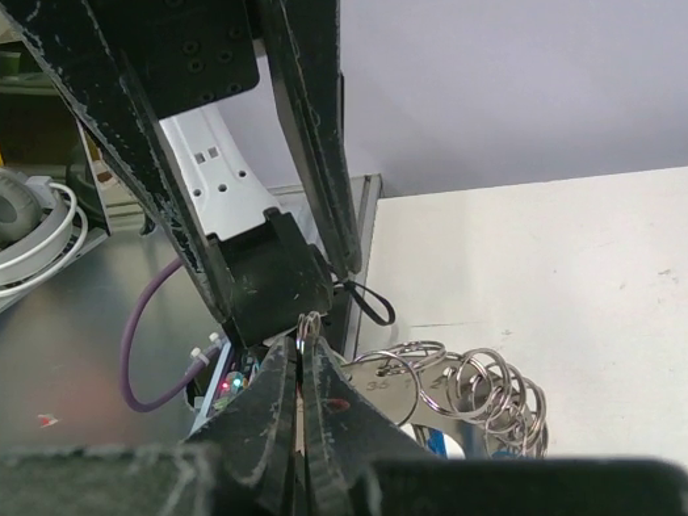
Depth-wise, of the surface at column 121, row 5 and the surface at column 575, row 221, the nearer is the surface at column 121, row 5.
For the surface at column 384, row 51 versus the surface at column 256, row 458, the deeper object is the surface at column 384, row 51.
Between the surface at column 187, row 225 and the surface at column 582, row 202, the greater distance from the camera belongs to the surface at column 582, row 202.
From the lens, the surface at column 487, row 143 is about 66.8 centimeters away.
